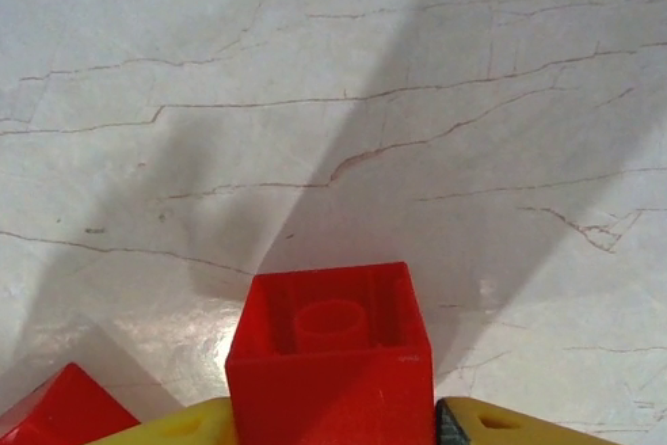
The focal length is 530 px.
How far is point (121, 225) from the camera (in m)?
0.107
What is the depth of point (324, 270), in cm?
10.8
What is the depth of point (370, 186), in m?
0.104
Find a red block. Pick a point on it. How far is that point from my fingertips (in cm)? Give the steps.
Where the fingertips would meet: at (341, 426), depth: about 9.3 cm
Red block: at (328, 366), depth: about 8.0 cm
Forward = object depth - fingertip depth = 8.0 - 9.3 = -1.3 cm
Right of the fingertips: about -0.2 cm
Down from the fingertips: about -1.4 cm
Distance = sqrt(forward^2 + right^2 + down^2) = sqrt((-1.3)^2 + (-0.2)^2 + (-1.4)^2) = 1.9 cm
